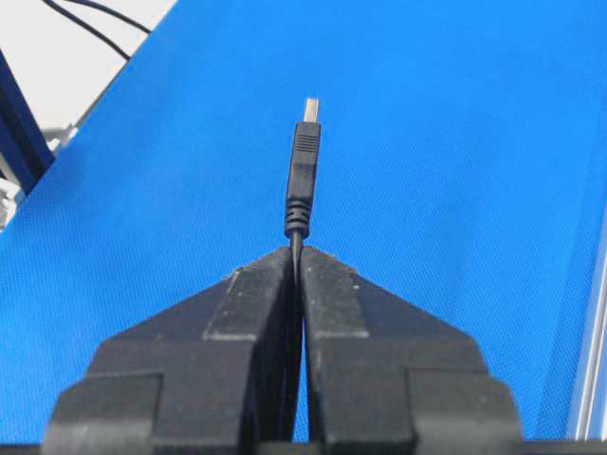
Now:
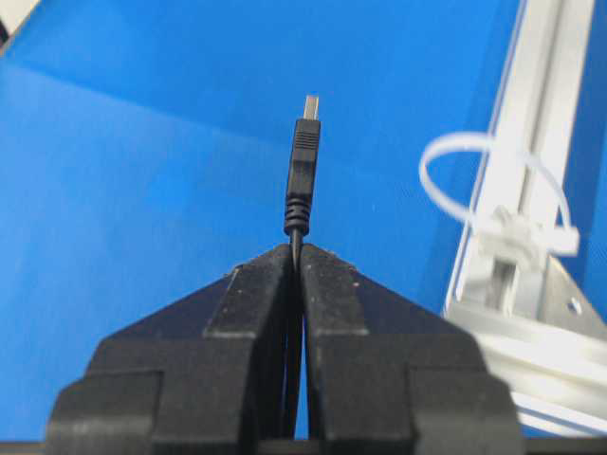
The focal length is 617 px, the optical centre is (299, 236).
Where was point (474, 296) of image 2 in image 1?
out of view
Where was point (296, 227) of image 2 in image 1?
moved
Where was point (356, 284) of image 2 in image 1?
on the gripper
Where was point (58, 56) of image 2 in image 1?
out of view
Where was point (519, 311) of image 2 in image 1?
out of view
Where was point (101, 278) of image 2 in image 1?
out of view
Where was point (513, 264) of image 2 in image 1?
out of view
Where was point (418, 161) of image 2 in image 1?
out of view
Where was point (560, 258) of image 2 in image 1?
out of view
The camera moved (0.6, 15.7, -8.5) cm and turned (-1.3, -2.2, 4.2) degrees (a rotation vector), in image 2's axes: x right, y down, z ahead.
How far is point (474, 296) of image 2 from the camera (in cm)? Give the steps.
In image 1: out of view, so can't triangulate
Depth ≈ 21.3 cm
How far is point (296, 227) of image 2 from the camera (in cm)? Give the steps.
In image 1: it moved, so can't triangulate
Depth ≈ 15.7 cm
